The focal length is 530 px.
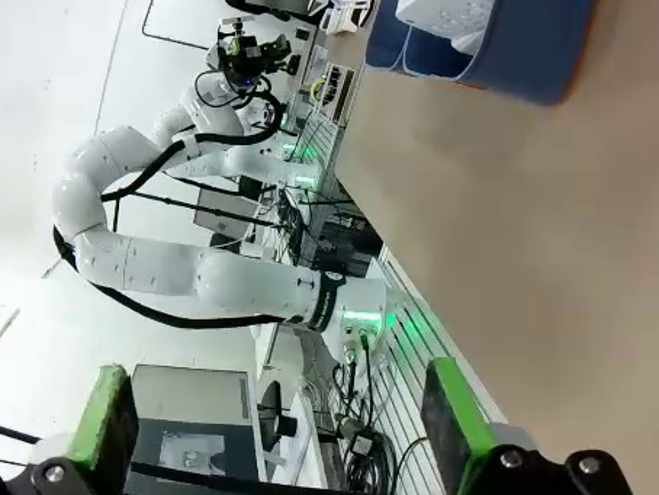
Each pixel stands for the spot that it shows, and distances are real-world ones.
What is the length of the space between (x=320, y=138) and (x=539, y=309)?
6.767 feet

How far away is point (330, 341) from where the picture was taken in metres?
1.118

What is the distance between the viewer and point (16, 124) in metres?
4.048

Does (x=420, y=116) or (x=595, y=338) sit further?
(x=420, y=116)

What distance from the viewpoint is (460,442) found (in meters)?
0.104

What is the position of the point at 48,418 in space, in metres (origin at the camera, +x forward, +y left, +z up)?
(2.737, 1.678, -1.046)

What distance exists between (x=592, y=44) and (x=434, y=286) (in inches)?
12.37

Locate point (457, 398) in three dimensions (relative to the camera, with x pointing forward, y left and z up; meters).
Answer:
(0.115, -0.030, -0.035)

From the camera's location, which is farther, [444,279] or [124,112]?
[124,112]

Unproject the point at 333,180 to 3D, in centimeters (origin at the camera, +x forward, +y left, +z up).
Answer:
(224.7, -1.6, 28.7)

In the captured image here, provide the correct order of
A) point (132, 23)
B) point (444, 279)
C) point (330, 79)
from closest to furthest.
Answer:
1. point (444, 279)
2. point (330, 79)
3. point (132, 23)

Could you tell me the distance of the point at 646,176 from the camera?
0.987 ft

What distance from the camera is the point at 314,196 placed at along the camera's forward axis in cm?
227.4

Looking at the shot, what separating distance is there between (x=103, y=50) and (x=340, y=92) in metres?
3.193

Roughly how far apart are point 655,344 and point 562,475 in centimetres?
23.2

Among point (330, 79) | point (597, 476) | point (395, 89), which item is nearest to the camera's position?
point (597, 476)

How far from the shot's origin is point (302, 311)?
1081 millimetres

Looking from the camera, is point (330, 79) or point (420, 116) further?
point (330, 79)

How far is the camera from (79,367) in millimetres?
3248

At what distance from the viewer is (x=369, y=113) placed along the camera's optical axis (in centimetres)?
102.6

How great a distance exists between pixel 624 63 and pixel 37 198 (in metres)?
4.951

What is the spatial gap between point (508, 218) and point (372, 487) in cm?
67.8

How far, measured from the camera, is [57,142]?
424.5 centimetres
